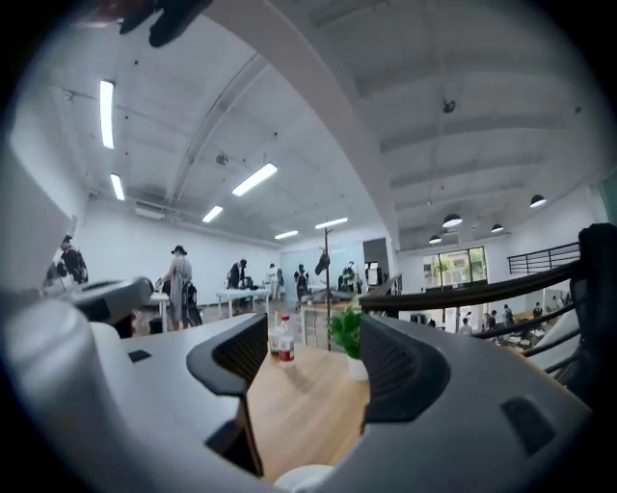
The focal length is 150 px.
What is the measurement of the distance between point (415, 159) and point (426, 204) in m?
2.32

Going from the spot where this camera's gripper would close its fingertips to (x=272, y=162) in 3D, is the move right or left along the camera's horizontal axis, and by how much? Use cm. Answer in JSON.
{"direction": "left", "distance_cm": 90.4}

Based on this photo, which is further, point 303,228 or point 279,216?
point 303,228

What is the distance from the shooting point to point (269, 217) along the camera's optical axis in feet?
19.87

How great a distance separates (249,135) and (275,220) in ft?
14.26

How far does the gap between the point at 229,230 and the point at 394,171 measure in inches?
247.69

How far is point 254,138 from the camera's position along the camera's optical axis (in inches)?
93.65

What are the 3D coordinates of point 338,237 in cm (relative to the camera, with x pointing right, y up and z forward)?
(118.7, 36.3, 626.8)

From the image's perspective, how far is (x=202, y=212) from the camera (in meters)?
4.81

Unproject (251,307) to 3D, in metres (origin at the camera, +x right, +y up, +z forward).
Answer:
(-2.374, -2.446, 5.300)

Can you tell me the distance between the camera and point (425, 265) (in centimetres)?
591.7

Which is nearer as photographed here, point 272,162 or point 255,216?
point 272,162

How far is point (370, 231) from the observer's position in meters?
5.55

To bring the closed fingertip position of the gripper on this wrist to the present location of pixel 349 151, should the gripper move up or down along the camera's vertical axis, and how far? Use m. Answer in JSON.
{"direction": "up", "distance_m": 0.879}

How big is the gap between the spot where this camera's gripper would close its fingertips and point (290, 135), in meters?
3.21

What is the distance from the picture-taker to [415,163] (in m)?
2.93

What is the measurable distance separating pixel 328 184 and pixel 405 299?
157.00 inches

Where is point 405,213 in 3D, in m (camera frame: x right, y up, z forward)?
(3.694, 1.279, 5.138)

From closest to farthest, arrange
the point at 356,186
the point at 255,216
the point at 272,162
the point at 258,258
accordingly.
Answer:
1. the point at 272,162
2. the point at 356,186
3. the point at 255,216
4. the point at 258,258

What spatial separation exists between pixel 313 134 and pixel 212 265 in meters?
5.76

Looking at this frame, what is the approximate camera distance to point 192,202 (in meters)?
4.27

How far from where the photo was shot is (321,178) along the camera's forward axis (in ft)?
12.46

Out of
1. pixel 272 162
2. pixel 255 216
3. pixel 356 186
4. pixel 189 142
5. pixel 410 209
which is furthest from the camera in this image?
pixel 255 216

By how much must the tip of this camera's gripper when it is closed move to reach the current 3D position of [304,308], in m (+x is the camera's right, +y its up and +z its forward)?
(-0.091, -0.796, 1.778)

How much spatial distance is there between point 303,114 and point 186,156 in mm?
2422

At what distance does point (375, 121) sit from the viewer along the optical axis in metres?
2.08
